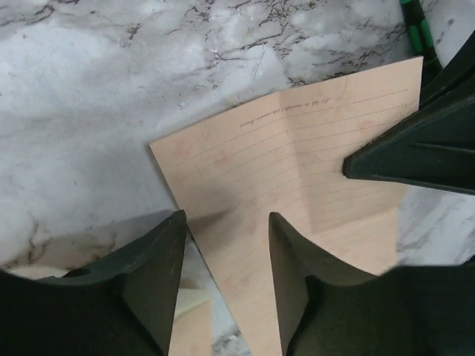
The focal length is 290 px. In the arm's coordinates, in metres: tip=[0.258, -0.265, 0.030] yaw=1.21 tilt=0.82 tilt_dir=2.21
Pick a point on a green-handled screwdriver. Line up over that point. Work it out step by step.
Green-handled screwdriver: pixel (414, 18)
Where the gripper would land: (213, 210)
Error right in the image ~ 0.152 m
Error up in the image ~ 0.119 m
Image right, in the arm's axes = (cos(yaw), sin(yaw)) = (cos(1.21), sin(1.21)) = (0.353, 0.936)
Image up, in the arm's axes = (-sin(yaw), cos(yaw)) = (-0.936, 0.353)
Move = error right * image right + error up * image up = 0.152 * (0.353, 0.936) + 0.119 * (-0.936, 0.353) = (-0.058, 0.184) m
New position = tip + move = (0.258, -0.265) + (-0.058, 0.184) = (0.200, -0.081) m
Length of the move = sqrt((-0.058)**2 + 0.184**2) = 0.193 m
Lined up before moving (within 0.02 m)? 0.193 >= 0.02, so no
